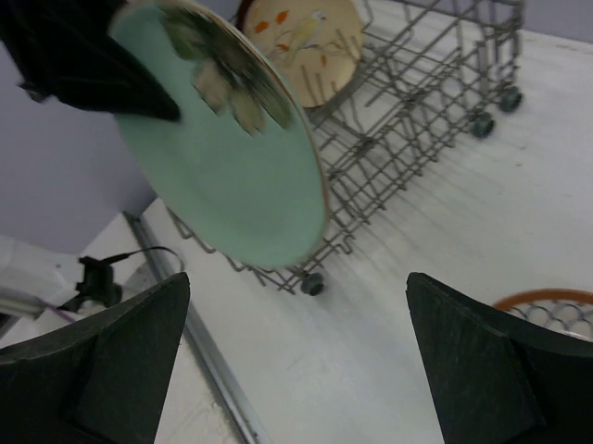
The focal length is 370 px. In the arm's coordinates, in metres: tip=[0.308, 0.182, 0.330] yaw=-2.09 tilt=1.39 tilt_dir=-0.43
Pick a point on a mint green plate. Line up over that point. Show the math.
Mint green plate: at (233, 168)
Where the gripper would land: (441, 377)
Gap right in the image ≈ -0.070 m
Gap up in the image ≈ 0.112 m
Image right, in the arm's axes = (cos(yaw), sin(yaw)) = (cos(-2.09), sin(-2.09)) = (-0.496, -0.868)
Image up, in the arm's axes = (-sin(yaw), cos(yaw)) = (0.868, -0.496)
Move = gap right * image right + gap up * image up = -0.070 * (-0.496, -0.868) + 0.112 * (0.868, -0.496) = (0.132, 0.005) m
Target = tip + move = (0.308, 0.182) + (0.132, 0.005) = (0.440, 0.187) m
Distance to move = sqrt(0.132^2 + 0.005^2) = 0.132 m
Lined up already (within 0.02 m)? 0.132 >= 0.02, so no
